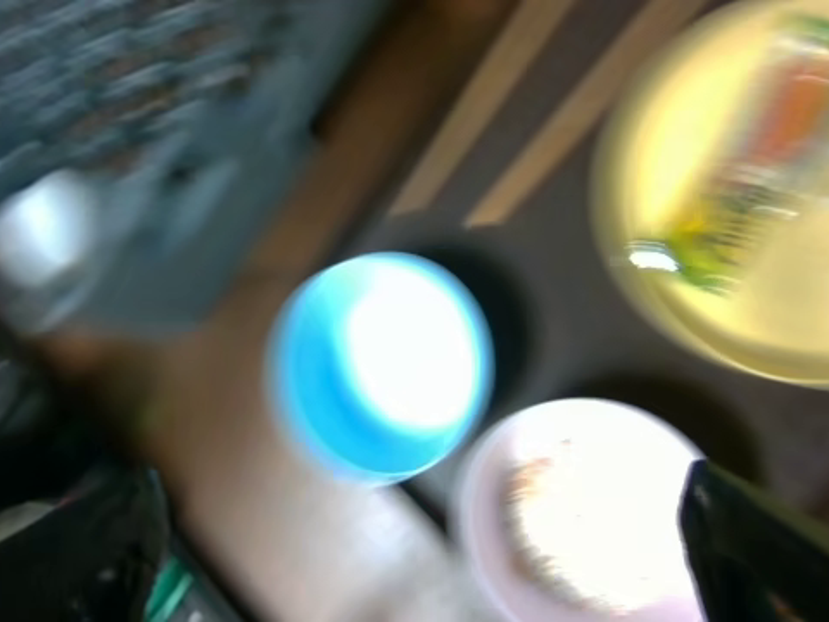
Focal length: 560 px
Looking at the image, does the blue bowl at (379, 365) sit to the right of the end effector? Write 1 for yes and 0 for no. 0
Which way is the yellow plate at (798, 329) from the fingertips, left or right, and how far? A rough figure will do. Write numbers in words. Right by seven inches.
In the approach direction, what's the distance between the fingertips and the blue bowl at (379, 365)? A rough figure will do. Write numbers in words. Nine inches.
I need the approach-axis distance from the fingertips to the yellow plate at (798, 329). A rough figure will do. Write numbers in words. Seven inches.
